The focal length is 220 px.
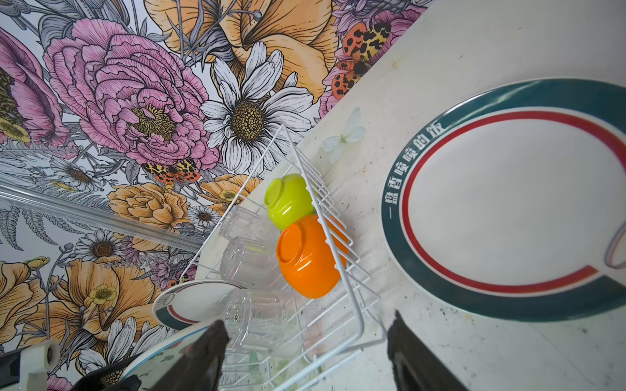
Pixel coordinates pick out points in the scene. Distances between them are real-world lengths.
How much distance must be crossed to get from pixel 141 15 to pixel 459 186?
1.808 ft

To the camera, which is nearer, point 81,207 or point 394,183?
point 394,183

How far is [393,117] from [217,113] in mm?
400

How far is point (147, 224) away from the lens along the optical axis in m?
0.854

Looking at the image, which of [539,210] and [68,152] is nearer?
[539,210]

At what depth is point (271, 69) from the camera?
1.485 feet

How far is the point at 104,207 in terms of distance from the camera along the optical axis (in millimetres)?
759

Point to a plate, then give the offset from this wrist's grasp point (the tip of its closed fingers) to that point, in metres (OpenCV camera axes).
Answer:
[508,203], offset (0.179, -0.054, 0.099)

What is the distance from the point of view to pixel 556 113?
0.182 m

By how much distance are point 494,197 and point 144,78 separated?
2.038 feet

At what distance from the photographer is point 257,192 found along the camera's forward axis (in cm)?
67.2

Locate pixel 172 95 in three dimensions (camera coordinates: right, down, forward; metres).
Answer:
(-0.297, -0.231, 0.485)

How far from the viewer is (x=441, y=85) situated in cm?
29.9

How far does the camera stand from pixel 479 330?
187 mm

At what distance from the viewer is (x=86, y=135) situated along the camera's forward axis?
0.551 metres

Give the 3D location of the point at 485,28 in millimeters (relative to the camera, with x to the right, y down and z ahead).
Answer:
(227, -213, 279)

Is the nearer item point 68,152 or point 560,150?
point 560,150

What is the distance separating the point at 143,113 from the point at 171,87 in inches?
4.22
